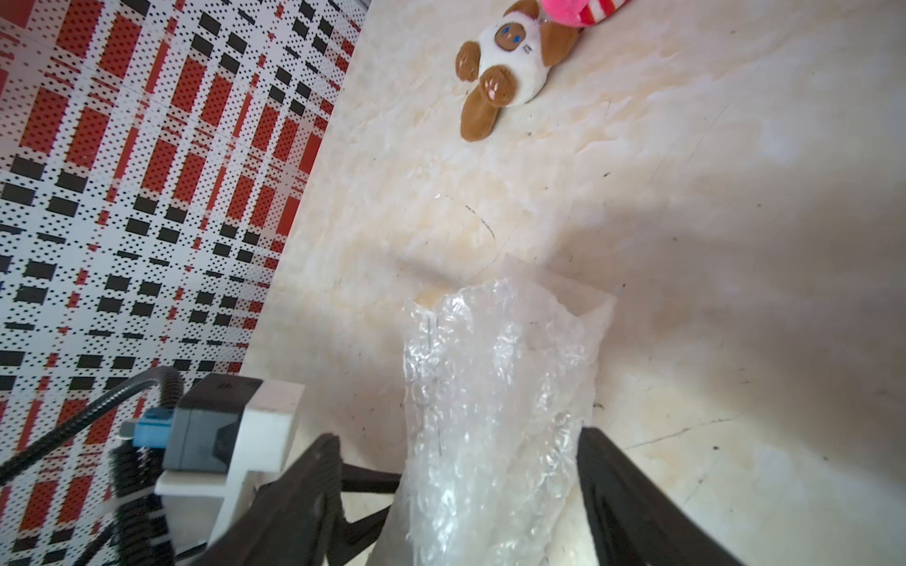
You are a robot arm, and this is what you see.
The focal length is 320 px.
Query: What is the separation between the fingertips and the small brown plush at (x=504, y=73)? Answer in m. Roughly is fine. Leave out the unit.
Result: 0.25
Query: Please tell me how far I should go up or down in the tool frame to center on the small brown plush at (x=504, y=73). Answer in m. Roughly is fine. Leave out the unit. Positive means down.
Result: -0.11
